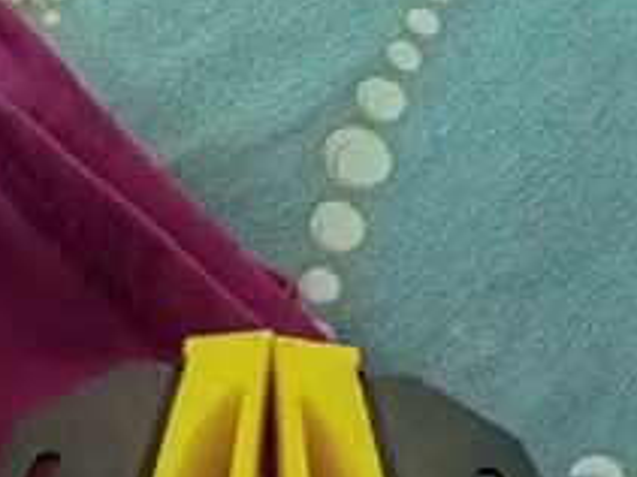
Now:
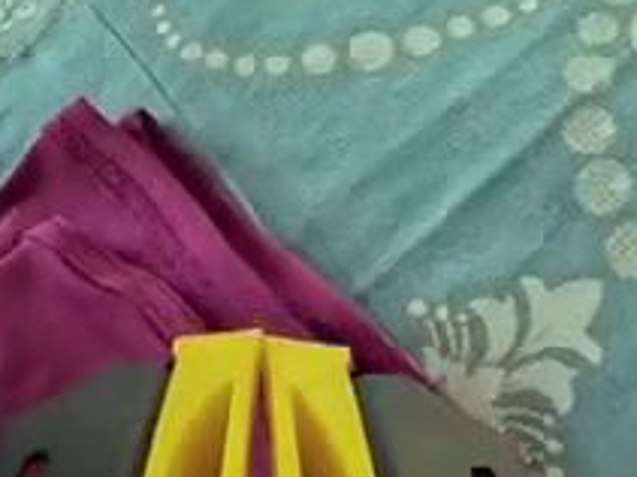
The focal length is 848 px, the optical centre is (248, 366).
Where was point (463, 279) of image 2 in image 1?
out of view
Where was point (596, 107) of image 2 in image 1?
out of view
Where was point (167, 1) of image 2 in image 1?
out of view
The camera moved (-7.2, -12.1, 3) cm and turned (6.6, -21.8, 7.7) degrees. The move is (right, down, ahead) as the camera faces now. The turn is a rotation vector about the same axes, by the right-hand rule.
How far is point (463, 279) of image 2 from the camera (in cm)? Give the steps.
In image 1: out of view, so can't triangulate
Depth ≈ 30.2 cm
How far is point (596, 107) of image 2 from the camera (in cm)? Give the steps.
In image 1: out of view, so can't triangulate
Depth ≈ 30.3 cm
